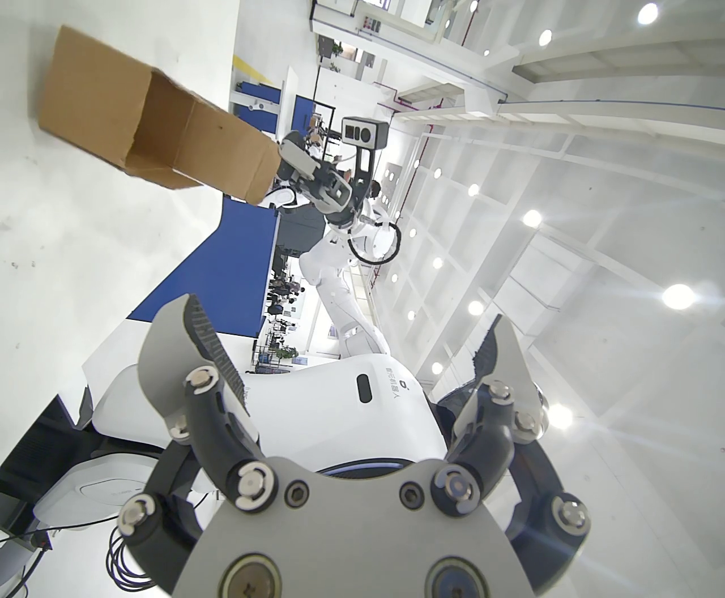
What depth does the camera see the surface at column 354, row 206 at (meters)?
0.418 m.
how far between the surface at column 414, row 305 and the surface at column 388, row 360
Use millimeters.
6837 mm.
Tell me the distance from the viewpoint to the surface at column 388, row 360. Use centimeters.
59.0 cm.
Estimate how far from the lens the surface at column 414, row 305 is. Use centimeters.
724.6 cm.
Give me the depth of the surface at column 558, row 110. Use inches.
148.0 in.
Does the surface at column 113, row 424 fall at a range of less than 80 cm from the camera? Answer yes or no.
Yes.
